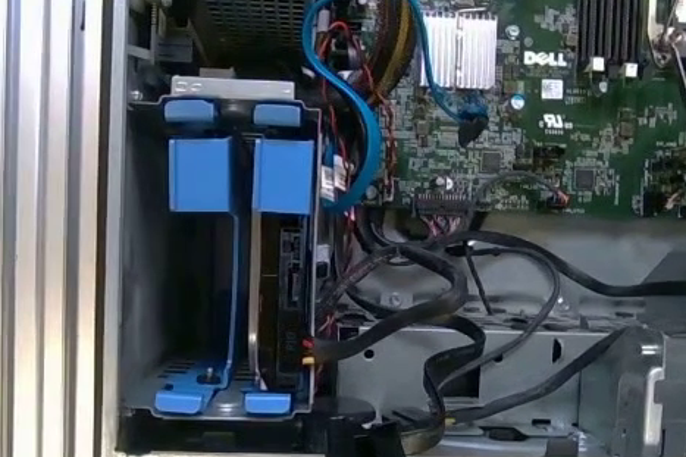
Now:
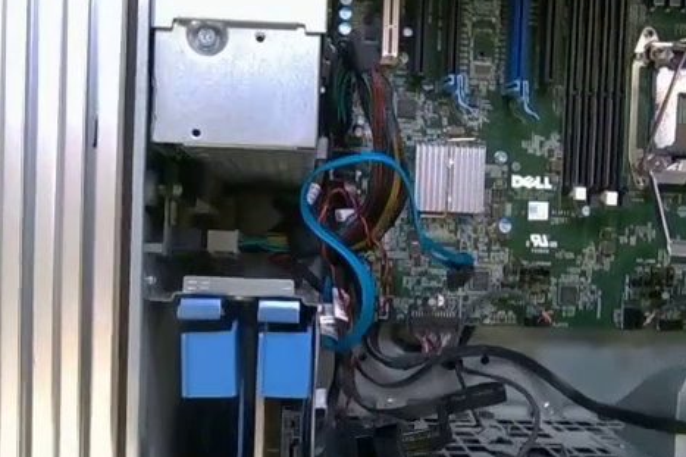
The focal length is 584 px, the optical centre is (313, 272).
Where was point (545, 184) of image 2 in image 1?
[559, 61]
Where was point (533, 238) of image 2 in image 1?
[547, 118]
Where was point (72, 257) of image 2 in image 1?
[58, 140]
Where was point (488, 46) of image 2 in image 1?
out of view
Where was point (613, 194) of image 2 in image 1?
[633, 66]
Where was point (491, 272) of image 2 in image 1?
[502, 154]
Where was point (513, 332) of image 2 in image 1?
[525, 222]
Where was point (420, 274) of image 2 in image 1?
[428, 155]
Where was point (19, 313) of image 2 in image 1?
[1, 199]
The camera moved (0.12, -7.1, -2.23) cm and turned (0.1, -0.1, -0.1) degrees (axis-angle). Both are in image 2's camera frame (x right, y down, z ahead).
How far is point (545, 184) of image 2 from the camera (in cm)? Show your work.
In image 1: (559, 61)
Lens distortion: small
Corrected for the turn = (559, 61) rotated by (-0.1, 0.1, 0.1) degrees = (560, 62)
Disparity in y = 62 - 184 = -122 px
Pixels from centre = 62 - 272 = -210 px
Depth = (focal length * move down - pixels from centre * move ahead) / disparity = (584 * (-7.1) - (-210) * (-2.23)) / (-122) = (-4146.4 - 468.3) / (-122) = -4614.7 / (-122) = 37.8 cm
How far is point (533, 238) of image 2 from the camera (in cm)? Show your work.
In image 1: (547, 118)
Lens distortion: small
Corrected for the turn = (547, 118) rotated by (-0.1, 0.1, 0.1) degrees = (548, 119)
Disparity in y = 119 - 238 = -119 px
Pixels from centre = 119 - 272 = -153 px
Depth = (focal length * move down - pixels from centre * move ahead) / disparity = (584 * (-7.1) - (-153) * (-2.23)) / (-119) = (-4146.4 - 341.19) / (-119) = -4487.59 / (-119) = 37.7 cm
